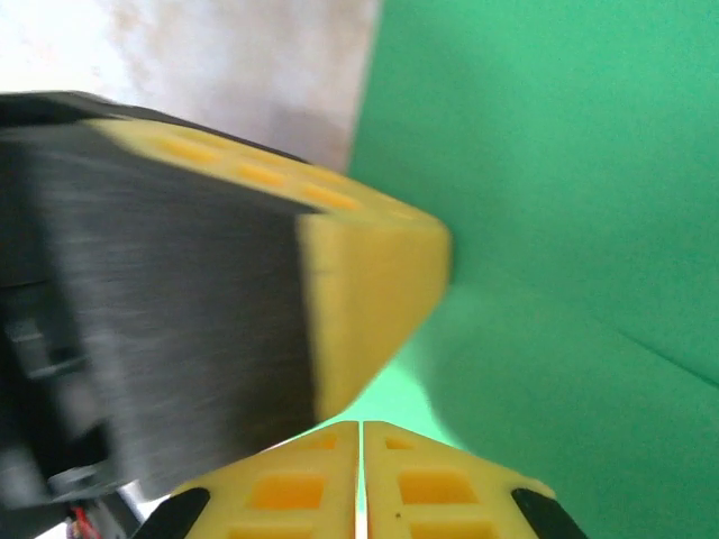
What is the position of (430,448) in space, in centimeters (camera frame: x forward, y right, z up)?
(7.6, 1.2, -3.0)

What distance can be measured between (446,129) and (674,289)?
4.8 centimetres

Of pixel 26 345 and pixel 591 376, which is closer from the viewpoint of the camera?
pixel 26 345

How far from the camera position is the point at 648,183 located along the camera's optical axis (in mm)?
67

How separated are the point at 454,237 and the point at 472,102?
1.02 inches

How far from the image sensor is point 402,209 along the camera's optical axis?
8.6cm

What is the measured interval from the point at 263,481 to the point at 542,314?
0.186ft

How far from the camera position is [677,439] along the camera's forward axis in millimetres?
73

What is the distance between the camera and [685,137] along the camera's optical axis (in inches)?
2.50

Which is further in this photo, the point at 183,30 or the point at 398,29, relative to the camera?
the point at 183,30

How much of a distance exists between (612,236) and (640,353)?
0.067 ft

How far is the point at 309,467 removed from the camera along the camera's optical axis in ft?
0.23

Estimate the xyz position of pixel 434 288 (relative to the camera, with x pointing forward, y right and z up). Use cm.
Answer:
(8.8, 1.5, -0.3)

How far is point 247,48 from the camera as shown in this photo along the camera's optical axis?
11.4 cm

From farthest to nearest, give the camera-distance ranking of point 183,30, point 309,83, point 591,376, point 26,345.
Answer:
1. point 183,30
2. point 309,83
3. point 591,376
4. point 26,345

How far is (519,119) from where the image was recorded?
7.7 cm

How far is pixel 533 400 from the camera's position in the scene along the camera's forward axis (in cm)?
8.7
